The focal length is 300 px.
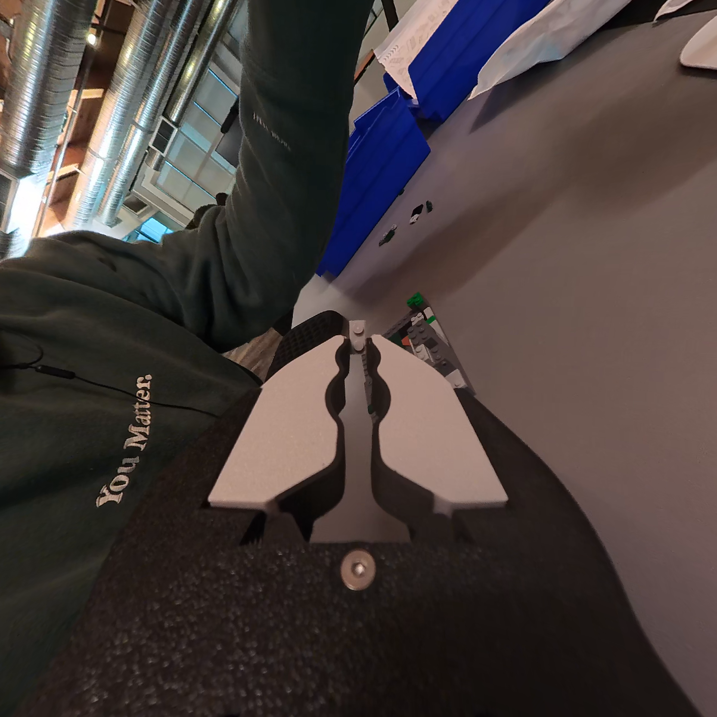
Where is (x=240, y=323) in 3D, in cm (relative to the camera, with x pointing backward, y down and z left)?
(-42.3, -4.9, 16.6)

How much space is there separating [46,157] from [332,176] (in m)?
4.318

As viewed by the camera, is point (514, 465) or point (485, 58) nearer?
point (514, 465)

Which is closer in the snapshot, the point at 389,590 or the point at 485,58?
the point at 389,590

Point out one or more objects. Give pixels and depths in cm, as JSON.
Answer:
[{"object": "grey table", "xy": [582, 271], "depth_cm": 20.2}, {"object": "small light grey studded plate", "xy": [357, 330], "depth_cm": 13.5}, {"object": "partly built model", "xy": [428, 343], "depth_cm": 27.9}]

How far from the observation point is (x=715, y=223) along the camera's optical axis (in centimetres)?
16.0

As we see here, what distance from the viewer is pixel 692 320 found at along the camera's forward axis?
147 millimetres

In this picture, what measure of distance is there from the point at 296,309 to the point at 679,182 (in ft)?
1.841

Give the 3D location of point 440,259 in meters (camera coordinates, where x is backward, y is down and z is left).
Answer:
(-0.333, -0.110, -0.091)

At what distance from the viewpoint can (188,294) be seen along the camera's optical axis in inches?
14.92

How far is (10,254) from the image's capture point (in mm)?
3211

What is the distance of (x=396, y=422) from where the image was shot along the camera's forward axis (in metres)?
0.083

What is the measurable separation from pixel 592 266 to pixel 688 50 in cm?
18.7

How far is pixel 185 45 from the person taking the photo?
14.151ft

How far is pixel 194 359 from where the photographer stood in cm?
39.3

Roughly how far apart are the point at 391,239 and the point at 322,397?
41.4cm

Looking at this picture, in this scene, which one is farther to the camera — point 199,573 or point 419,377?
point 419,377

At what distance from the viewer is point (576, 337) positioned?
18.4 centimetres
